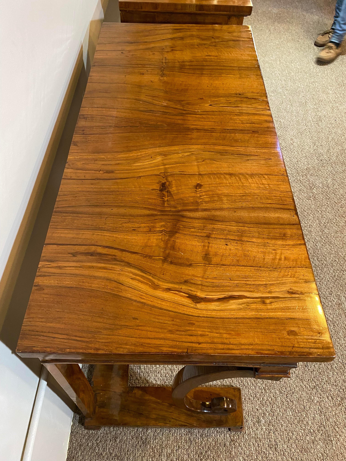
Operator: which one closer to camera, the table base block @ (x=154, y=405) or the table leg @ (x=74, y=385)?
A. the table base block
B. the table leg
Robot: B
